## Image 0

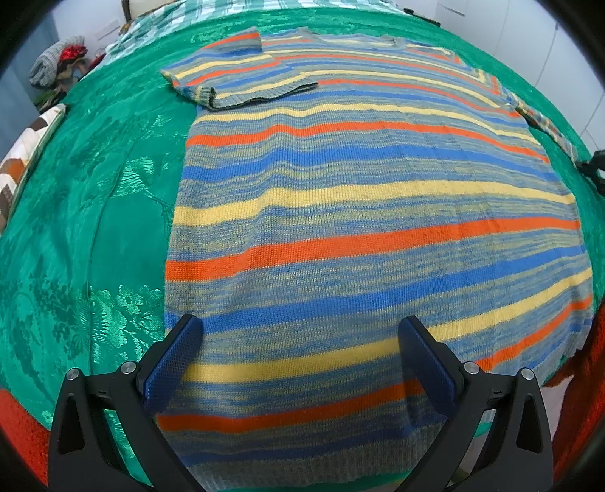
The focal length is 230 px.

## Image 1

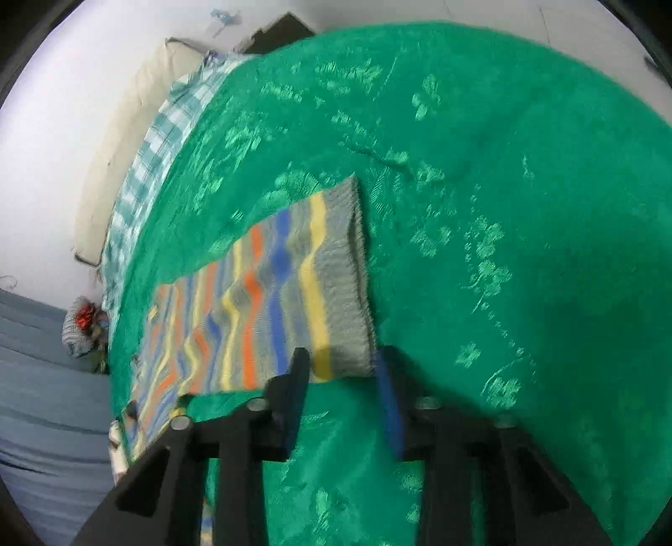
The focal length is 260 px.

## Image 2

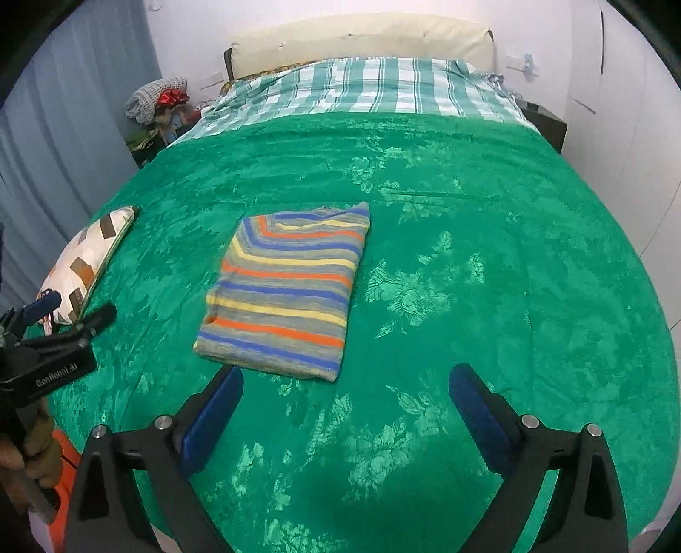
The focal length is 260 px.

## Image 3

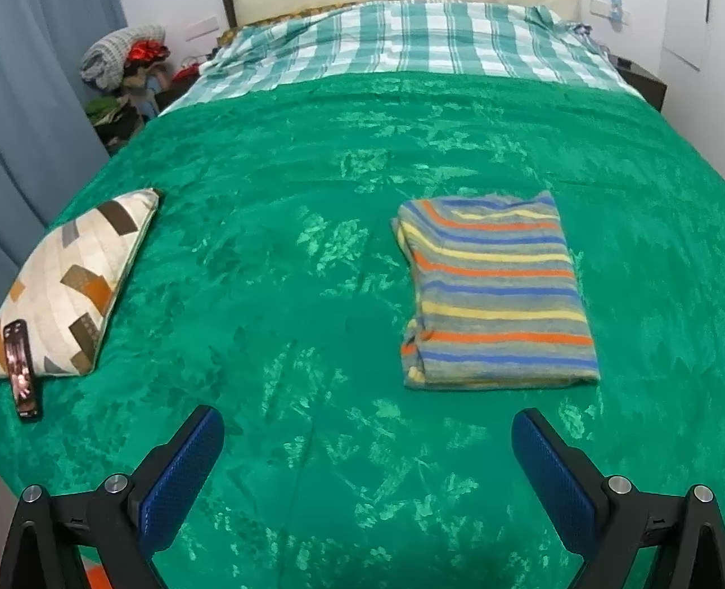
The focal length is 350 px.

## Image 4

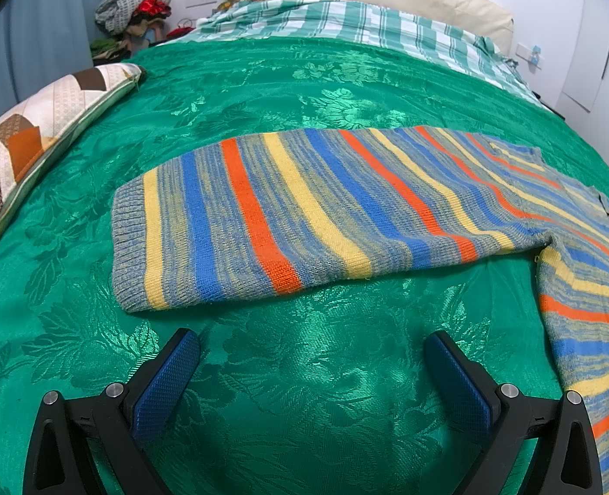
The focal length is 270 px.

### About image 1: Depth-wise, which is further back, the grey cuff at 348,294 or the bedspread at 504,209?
grey cuff

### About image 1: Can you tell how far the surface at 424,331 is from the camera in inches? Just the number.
3.5

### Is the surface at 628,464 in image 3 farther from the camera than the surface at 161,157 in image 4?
yep

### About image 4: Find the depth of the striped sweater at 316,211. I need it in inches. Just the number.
4.7

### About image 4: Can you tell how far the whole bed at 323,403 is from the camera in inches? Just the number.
2.9

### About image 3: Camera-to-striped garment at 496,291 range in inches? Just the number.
13.0

